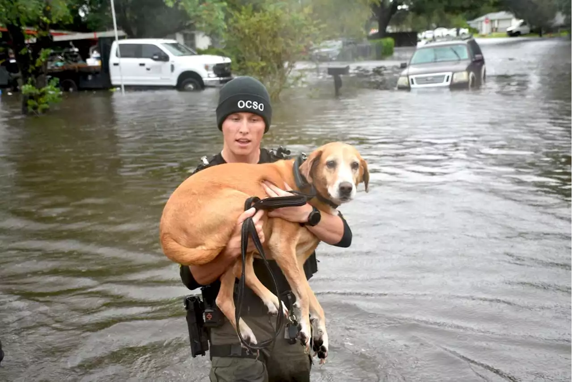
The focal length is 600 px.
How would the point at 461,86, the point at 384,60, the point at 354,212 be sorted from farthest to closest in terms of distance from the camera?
1. the point at 384,60
2. the point at 461,86
3. the point at 354,212

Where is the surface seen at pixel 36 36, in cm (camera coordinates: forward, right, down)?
(1844, -765, -474)

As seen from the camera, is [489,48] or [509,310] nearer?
[509,310]

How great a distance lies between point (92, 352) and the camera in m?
4.72

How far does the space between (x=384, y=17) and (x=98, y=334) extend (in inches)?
2386

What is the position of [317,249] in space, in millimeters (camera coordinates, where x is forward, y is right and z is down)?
(6863, 354, 673)

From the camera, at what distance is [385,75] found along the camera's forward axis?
30.4m

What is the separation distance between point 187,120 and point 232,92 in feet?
44.0

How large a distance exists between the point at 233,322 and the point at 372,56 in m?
45.7

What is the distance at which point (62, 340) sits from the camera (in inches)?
193

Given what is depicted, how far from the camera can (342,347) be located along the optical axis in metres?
4.70

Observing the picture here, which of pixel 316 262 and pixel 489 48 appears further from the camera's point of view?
pixel 489 48

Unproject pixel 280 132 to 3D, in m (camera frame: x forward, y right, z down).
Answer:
(14.08, -0.13, -1.38)

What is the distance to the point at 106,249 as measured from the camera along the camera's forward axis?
6.84m

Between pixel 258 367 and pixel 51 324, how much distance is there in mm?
2715

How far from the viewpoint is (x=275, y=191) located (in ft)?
10.5

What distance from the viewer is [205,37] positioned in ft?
156

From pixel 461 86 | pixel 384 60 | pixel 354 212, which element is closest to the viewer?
pixel 354 212

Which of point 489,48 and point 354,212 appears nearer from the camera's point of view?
point 354,212

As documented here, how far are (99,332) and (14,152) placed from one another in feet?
29.1

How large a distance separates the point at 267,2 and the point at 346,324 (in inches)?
643

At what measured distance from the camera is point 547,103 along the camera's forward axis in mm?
17219

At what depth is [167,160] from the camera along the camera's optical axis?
444 inches
